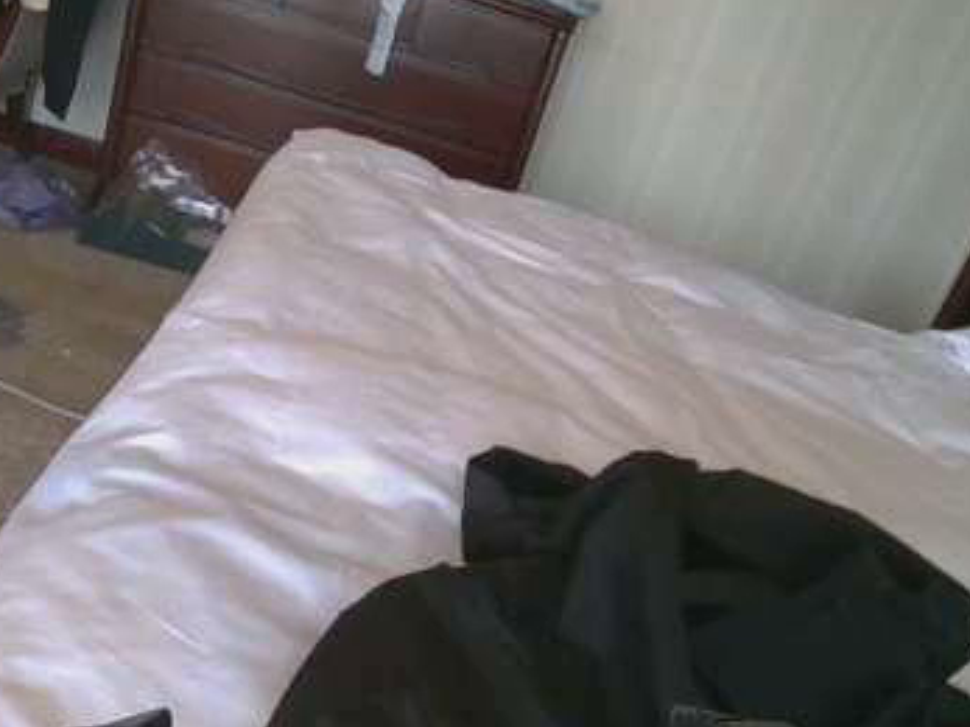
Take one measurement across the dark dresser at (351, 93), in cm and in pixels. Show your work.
True size ~ 113.1 cm
Opposite edges: (129, 22), (528, 151)
Size in pixels = sqrt((528 - 129)**2 + (151 - 22)**2) = 419 px
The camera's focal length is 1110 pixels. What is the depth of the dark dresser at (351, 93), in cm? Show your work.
Depth = focal length * true size / size in pixels = 1110 * 113.1 / 419 = 299.6 cm
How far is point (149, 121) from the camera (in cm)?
304.7
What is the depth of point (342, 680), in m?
0.426
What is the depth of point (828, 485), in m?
0.921
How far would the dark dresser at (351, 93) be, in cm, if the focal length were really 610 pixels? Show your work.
Depth = focal length * true size / size in pixels = 610 * 113.1 / 419 = 164.7 cm
